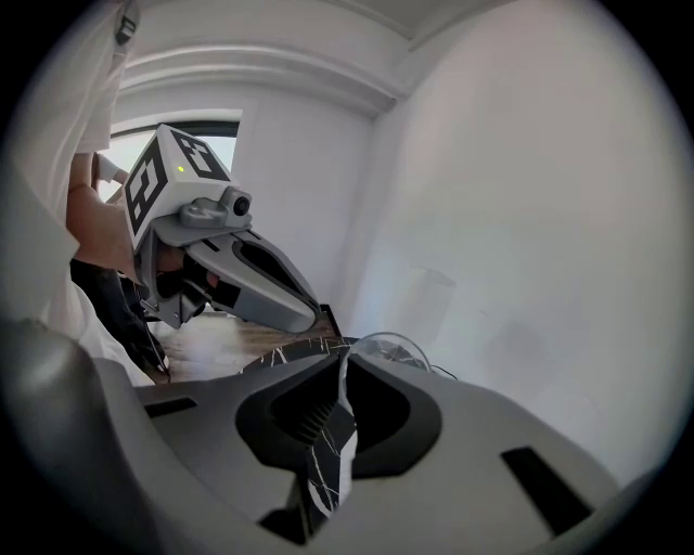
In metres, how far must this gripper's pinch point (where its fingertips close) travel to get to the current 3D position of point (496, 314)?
0.551

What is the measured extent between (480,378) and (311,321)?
2.043 ft

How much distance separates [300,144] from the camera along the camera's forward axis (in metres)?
1.042

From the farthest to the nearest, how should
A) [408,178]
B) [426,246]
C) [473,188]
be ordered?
[408,178] > [426,246] > [473,188]

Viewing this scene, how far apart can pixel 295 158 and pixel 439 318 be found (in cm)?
139.8

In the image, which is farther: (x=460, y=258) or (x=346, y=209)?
(x=346, y=209)

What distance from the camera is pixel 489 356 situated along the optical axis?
393 mm

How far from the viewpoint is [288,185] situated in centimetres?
117.7

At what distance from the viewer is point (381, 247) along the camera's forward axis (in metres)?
1.008

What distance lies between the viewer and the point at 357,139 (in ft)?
3.704

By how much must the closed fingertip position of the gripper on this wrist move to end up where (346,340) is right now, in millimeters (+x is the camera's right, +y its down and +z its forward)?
(1, 205, 524)

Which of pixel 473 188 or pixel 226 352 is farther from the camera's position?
pixel 226 352

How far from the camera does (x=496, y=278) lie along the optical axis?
40.8 centimetres

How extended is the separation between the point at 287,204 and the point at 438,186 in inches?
43.68

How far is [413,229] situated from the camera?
75.5 cm

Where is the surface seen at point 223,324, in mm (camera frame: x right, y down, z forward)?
(-1243, 484, 1387)

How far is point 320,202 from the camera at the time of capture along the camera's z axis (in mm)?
1312

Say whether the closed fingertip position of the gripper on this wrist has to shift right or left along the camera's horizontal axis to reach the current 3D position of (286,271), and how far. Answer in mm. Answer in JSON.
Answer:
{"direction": "left", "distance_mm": 45}

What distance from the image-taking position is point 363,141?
1.148 m

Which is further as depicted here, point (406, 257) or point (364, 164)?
point (364, 164)

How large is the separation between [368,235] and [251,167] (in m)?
1.053

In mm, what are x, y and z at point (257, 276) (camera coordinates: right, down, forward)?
(-61, 0, 103)

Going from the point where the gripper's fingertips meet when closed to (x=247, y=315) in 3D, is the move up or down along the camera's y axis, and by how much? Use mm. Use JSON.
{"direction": "up", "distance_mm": 27}

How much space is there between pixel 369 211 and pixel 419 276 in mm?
941

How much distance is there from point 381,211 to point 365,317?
0.723m

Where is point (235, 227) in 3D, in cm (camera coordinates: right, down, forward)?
(-9.8, -4.4, 12.5)

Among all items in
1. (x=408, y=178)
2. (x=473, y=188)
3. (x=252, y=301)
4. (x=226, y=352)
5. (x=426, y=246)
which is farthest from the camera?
(x=226, y=352)
